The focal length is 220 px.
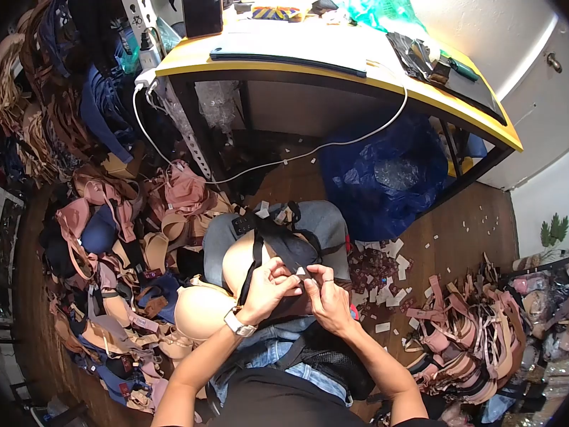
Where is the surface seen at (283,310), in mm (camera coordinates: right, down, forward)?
(-3, 197, 413)

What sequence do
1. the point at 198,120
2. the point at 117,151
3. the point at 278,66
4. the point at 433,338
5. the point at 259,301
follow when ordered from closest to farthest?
the point at 278,66 < the point at 259,301 < the point at 198,120 < the point at 117,151 < the point at 433,338

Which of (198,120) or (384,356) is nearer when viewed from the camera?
(384,356)

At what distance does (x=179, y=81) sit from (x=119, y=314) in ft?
2.425

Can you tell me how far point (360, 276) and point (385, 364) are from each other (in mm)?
537

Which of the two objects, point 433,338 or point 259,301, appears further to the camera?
point 433,338

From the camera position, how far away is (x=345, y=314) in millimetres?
329

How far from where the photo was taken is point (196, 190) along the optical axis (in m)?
0.774

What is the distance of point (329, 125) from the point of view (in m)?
0.831

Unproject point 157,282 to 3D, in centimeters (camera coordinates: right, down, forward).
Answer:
(-45.0, 24.4, 65.3)

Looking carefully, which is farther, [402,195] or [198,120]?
[402,195]

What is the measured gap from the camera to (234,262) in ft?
1.413

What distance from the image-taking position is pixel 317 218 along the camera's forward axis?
20.64 inches

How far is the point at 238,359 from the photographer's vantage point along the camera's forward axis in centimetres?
37.4

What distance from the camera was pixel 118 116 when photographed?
16.43 inches

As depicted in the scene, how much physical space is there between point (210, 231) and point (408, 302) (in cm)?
85.4

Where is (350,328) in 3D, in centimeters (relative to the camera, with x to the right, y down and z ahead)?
(11.2, 19.5, 32.2)

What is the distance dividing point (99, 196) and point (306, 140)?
0.927 metres

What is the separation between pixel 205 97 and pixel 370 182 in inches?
18.18

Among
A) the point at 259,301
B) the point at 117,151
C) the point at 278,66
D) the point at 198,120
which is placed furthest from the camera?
the point at 117,151

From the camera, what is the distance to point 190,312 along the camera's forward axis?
372mm

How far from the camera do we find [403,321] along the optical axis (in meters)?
0.765

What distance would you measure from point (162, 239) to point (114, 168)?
31.7cm
